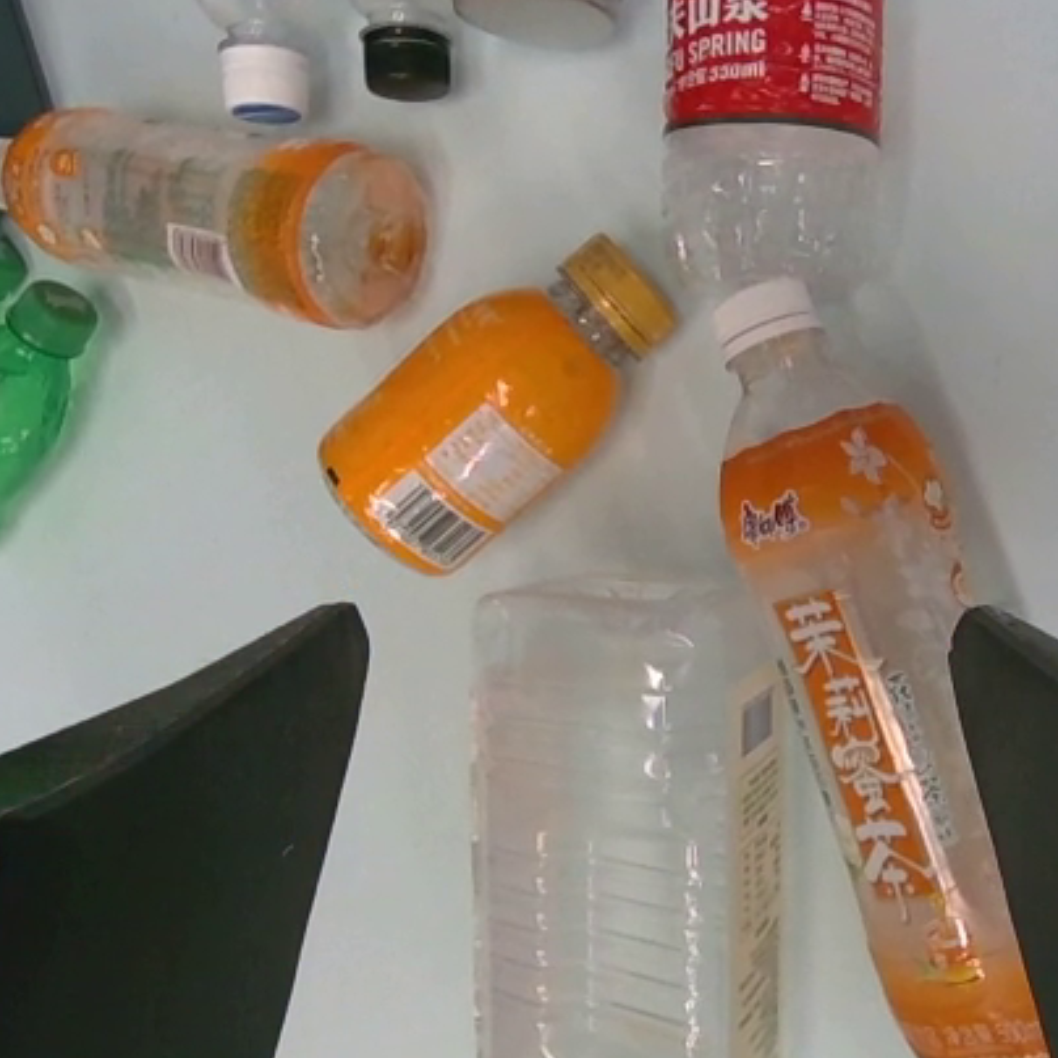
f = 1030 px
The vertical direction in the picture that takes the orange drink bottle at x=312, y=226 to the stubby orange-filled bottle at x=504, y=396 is down.
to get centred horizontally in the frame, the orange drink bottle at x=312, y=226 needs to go right.
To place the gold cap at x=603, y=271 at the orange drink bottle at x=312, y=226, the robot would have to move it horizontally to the left in the image.
